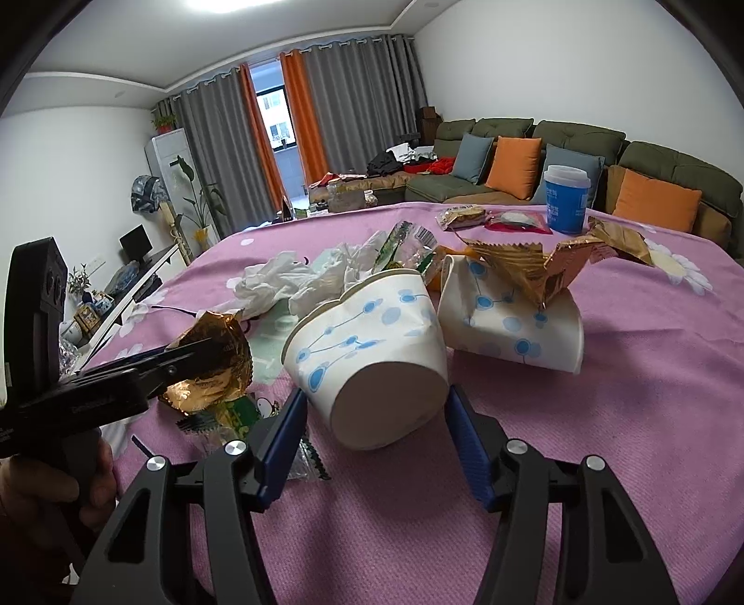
### Should I tell a person facing the camera to turn to their right from the blue cup at (565, 198) to find the tipped paper cup at (372, 345)?
yes

### From the camera, which is not to the left of the other, the tipped paper cup at (372, 345) or the blue cup at (565, 198)?
the blue cup

### If this photo were rotated 180 degrees, which would then sit nearer the bottom edge, the tipped paper cup at (372, 345) or the blue cup at (565, 198)?
the blue cup

### If y increases upward from the bottom of the image, is the y of the tipped paper cup at (372, 345) minus the y of the blue cup at (565, 198) negative or positive?
negative

